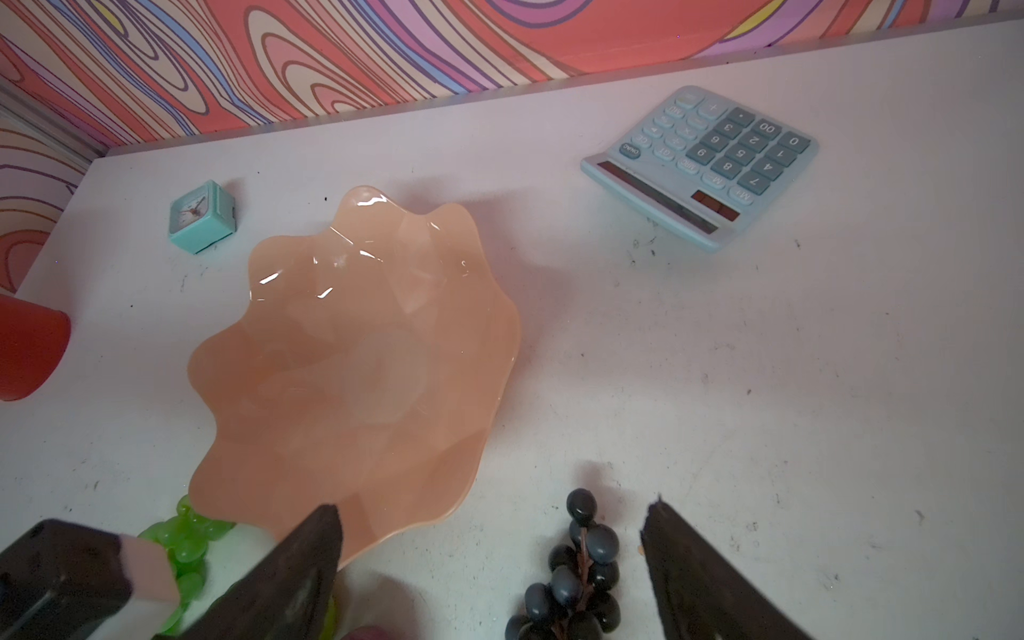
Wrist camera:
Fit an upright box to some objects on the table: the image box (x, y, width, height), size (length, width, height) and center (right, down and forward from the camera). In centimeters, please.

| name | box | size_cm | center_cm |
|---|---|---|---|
| blue calculator | [581, 86, 238, 165] | [13.8, 11.4, 4.3] | [14.2, -11.3, 28.4] |

